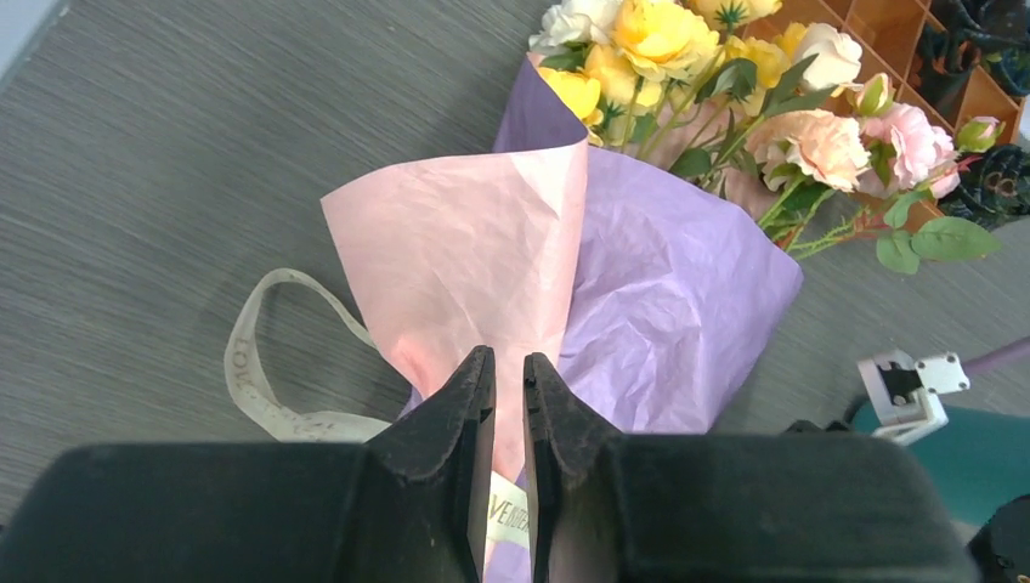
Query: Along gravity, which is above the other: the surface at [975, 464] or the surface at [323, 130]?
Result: The surface at [975, 464].
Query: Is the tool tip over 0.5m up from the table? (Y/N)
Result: N.
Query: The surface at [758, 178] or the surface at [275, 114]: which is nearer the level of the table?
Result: The surface at [275, 114].
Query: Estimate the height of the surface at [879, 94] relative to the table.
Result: 0.084m.
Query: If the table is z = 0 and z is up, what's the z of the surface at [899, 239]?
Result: 0.064m.
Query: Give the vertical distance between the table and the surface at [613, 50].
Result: 0.071m.
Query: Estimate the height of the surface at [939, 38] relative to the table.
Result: 0.054m.
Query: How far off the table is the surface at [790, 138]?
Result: 0.060m.
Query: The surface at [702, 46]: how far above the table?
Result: 0.085m.
